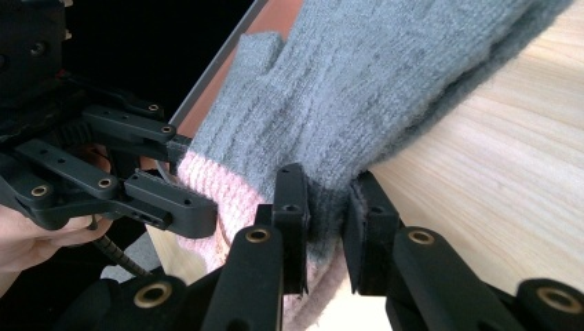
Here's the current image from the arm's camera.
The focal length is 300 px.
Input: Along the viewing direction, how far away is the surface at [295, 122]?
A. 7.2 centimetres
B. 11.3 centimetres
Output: B.
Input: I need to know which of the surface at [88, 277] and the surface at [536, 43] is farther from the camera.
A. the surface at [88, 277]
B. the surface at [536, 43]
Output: A.
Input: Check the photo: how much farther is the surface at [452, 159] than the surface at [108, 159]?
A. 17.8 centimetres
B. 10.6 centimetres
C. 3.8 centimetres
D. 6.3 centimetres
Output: D.
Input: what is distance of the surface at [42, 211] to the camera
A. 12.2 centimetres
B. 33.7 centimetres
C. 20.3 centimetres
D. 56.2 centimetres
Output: A.
